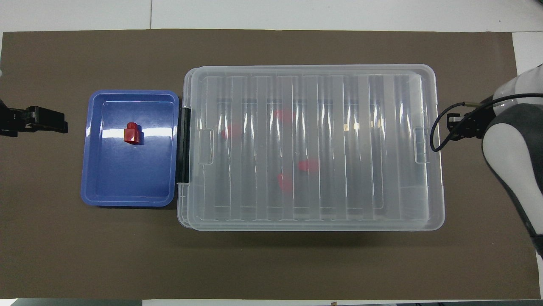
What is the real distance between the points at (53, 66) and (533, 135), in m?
1.140
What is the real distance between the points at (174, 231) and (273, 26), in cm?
69.0
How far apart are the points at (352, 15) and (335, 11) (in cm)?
5.6
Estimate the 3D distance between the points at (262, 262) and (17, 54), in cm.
97.4
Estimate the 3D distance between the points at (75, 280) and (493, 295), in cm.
116.6
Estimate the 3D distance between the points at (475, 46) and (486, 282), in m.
0.692
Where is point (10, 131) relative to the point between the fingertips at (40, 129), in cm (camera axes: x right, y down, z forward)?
2.1, 1.1, -8.4
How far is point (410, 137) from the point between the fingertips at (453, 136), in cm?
8.8
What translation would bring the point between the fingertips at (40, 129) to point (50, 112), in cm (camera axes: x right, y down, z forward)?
7.3, -2.1, -7.1
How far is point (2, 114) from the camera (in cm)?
41.9
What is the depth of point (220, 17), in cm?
91.2
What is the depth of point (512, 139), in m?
0.337
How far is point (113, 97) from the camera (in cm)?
85.6
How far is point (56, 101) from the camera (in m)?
0.882
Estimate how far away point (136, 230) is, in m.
0.820
